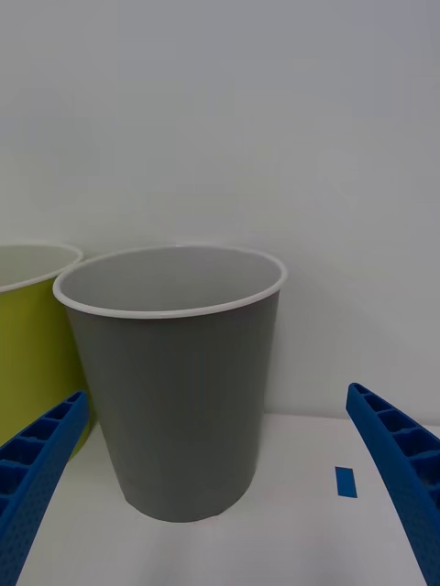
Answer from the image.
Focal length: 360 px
How broad is the gray bin near column 184, row 394? No need to be exact.
165 millimetres
which is nearer, the light green bin near column 27, row 357 or the gray bin near column 184, row 394
the gray bin
How far is the gray bin near column 184, row 394 away from the light green bin near column 27, row 357? No need to be exact.
164 millimetres
